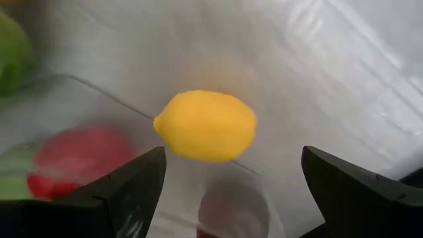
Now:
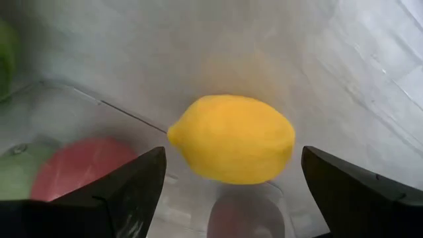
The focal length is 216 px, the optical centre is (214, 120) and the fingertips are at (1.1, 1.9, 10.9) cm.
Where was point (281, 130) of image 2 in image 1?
[245, 119]
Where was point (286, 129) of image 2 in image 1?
[249, 118]
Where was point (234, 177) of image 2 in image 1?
[207, 155]
